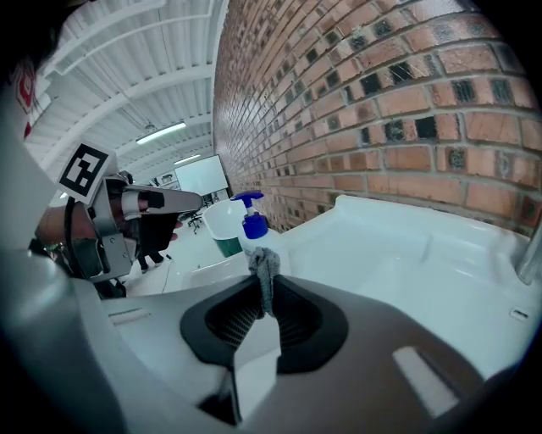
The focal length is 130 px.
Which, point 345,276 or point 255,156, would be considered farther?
point 255,156

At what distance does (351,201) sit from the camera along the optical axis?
0.343 meters

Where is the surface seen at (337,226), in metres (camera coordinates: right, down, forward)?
(0.186, 0.034, 0.325)

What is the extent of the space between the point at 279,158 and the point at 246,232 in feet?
1.933

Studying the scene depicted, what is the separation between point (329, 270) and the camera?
0.700 feet

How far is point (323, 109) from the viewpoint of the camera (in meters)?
0.308

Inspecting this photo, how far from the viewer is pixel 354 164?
0.307 metres

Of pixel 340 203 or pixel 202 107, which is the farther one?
pixel 202 107

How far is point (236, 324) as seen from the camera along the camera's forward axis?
0.072 meters

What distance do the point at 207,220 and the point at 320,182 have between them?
1.455 metres

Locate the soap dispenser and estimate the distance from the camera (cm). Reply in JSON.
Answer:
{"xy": [251, 225], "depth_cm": 14.7}

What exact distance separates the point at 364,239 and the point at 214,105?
97.01 inches

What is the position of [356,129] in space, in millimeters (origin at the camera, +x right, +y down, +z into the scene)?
(223, -218, 254)

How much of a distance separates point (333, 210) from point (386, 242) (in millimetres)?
183

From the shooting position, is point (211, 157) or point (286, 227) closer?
point (286, 227)

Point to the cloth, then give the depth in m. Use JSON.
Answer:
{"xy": [263, 269], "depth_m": 0.099}

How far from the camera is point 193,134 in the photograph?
2.932m

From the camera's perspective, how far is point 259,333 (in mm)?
137

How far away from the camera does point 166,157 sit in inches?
122.95
